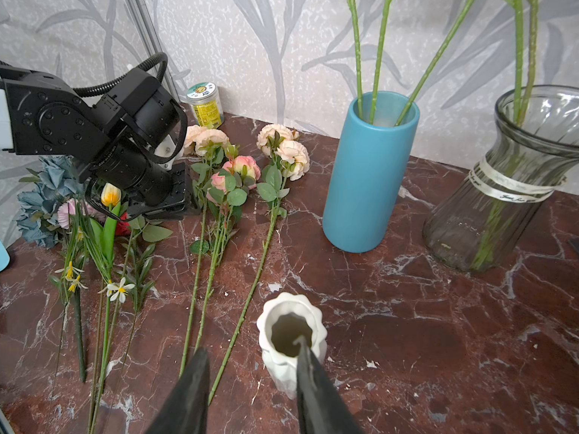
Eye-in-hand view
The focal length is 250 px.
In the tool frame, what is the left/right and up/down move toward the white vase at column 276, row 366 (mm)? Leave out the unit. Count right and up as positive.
(19, -106)
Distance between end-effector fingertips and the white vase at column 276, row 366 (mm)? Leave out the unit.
128
